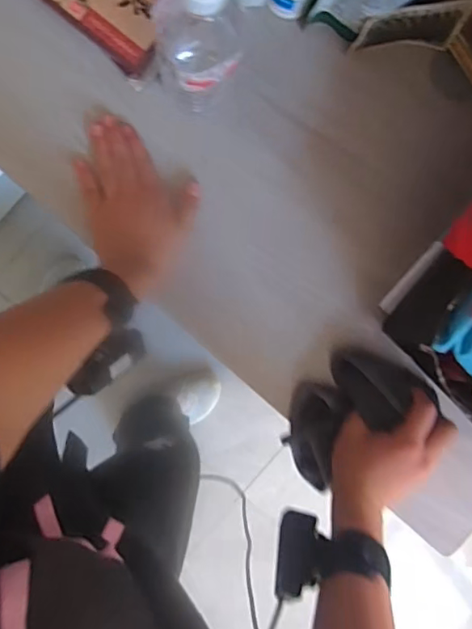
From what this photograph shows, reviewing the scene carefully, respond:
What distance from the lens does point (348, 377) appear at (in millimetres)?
547

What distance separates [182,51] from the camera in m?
0.476

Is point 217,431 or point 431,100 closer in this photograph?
point 431,100

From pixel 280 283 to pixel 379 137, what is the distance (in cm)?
19.1

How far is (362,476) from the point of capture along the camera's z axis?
1.686 ft

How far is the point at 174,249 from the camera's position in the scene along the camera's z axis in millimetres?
521

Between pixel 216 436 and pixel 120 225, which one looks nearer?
pixel 120 225

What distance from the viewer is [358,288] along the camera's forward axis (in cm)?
56.4

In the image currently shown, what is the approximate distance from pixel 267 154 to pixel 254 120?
0.038 meters

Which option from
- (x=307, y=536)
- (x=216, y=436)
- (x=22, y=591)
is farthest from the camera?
(x=216, y=436)

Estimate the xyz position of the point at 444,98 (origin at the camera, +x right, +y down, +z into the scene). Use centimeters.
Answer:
(22.1, -22.9, 53.4)

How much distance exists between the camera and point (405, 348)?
0.536 metres

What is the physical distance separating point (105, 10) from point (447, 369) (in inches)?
18.95

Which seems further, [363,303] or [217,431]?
[217,431]

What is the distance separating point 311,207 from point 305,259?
0.057 m

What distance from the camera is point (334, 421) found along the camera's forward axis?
55.1 cm

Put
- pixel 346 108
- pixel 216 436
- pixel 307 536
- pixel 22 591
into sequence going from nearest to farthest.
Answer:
pixel 22 591
pixel 307 536
pixel 346 108
pixel 216 436

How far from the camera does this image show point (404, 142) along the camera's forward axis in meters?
0.551

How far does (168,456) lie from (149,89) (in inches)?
21.73

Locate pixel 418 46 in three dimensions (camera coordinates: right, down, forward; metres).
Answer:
(0.189, -0.278, 0.519)

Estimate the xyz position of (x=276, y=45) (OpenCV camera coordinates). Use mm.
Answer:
(41, -270, 504)

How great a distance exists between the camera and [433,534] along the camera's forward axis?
63.5 centimetres

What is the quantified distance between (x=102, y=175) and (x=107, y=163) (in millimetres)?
13
